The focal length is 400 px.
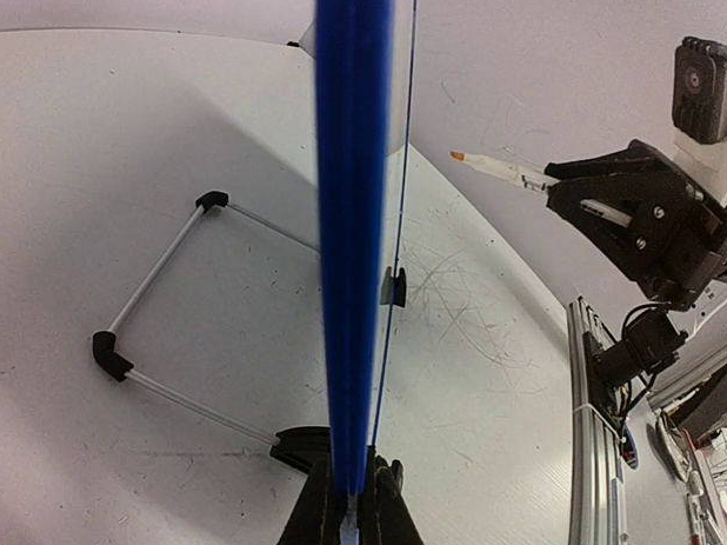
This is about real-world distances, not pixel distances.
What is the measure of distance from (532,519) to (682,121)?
0.311 meters

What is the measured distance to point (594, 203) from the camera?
190 mm

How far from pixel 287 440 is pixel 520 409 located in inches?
10.82

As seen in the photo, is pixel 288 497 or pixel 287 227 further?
pixel 287 227

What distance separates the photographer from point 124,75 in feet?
0.988

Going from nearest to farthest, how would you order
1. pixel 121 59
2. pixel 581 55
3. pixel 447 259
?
pixel 121 59 → pixel 447 259 → pixel 581 55

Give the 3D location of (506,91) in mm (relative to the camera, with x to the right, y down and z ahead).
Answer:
(251, -314, 620)

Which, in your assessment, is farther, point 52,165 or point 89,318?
point 52,165

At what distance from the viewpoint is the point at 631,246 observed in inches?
7.55

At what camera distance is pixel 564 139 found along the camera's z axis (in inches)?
23.99

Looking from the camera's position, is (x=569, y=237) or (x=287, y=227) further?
(x=569, y=237)

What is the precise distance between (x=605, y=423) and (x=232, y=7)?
80.3 cm

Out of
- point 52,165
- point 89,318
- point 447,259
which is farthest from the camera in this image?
point 447,259

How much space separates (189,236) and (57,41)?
276mm

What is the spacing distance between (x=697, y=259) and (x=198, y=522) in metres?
0.281

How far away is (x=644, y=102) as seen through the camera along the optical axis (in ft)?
1.724

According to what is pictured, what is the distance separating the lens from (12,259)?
0.152m

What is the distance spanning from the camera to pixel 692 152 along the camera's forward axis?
16.7 centimetres

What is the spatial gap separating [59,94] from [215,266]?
20.4cm

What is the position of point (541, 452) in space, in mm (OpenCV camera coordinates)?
(176, 177, 341)

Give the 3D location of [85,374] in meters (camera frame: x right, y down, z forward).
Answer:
(-0.128, 0.048, 0.150)

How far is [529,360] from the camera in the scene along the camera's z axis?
44.3cm

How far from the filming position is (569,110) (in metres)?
0.587
